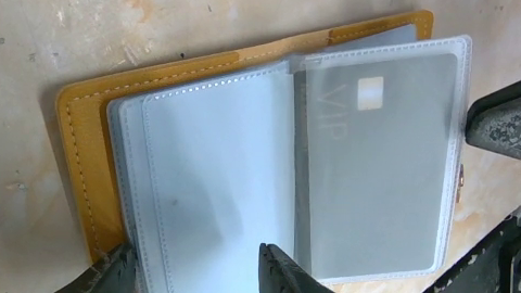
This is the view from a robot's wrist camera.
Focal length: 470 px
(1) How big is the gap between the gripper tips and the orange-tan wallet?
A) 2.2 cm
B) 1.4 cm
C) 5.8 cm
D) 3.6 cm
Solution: C)
